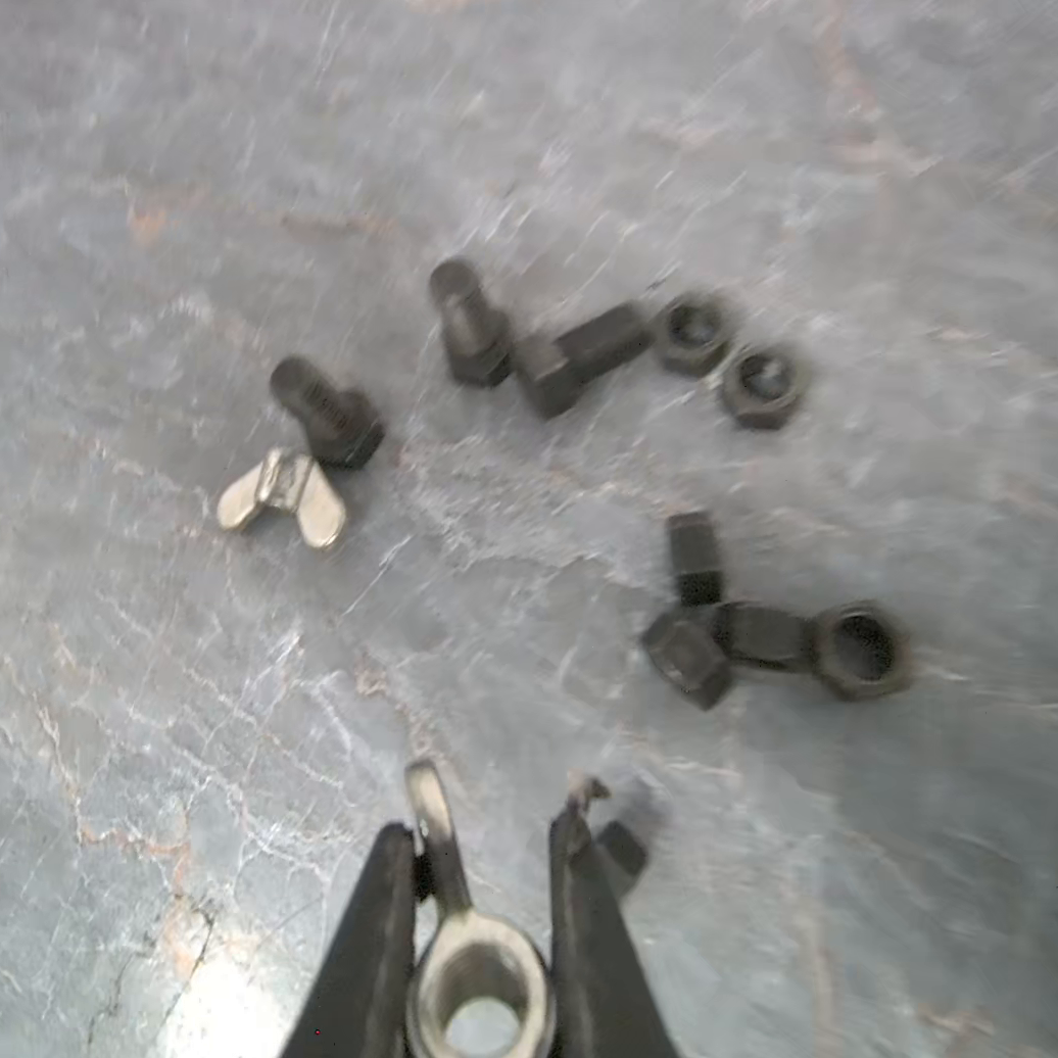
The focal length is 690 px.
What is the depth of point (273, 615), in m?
0.22
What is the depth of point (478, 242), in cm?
25.2
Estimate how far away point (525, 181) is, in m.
0.26
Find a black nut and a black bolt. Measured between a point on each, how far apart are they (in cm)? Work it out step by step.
Black nut: pixel (762, 387), depth ≈ 20.2 cm
Black bolt: pixel (340, 422), depth ≈ 21.6 cm
Gap in the image plane ≈ 12.6 cm
Depth gap = 21.6 − 20.2 = 1.4 cm
Total distance = √(gap in the image plane² + depth gap²) = √(12.6² + 1.4²) = 12.7 cm
